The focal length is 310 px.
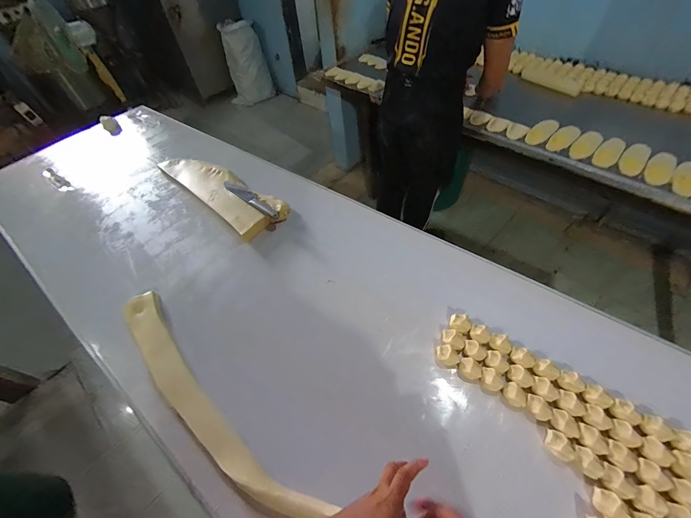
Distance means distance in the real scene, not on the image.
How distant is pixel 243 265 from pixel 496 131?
3.685 feet

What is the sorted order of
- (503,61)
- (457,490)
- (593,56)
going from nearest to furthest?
(457,490) → (503,61) → (593,56)

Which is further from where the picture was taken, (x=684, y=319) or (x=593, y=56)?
(x=684, y=319)

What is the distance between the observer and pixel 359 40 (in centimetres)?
192.1

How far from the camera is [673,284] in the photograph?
1.674 meters

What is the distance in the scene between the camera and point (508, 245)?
6.447 feet

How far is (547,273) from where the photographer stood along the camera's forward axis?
5.663 feet

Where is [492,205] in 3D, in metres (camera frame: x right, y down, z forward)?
(0.973, -0.357, 2.019)

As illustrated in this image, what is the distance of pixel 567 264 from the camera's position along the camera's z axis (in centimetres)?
177.1

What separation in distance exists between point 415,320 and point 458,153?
87.3 centimetres

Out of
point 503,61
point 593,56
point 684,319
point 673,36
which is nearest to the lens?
point 503,61

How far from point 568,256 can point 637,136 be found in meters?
0.722

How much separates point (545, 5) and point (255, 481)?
2.207m

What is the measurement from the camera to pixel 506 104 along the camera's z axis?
1.456m

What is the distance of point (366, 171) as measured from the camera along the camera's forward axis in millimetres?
2166

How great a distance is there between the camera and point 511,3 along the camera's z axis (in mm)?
900

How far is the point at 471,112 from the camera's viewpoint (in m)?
1.295

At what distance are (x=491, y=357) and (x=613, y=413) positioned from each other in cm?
21.6

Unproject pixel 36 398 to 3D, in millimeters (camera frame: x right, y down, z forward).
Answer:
(-1492, 671, 1470)

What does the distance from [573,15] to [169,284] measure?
2074 millimetres

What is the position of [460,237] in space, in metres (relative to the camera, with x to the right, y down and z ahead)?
(0.802, -0.152, 2.133)

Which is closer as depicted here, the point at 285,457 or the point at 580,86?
the point at 285,457

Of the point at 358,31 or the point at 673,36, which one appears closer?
the point at 673,36
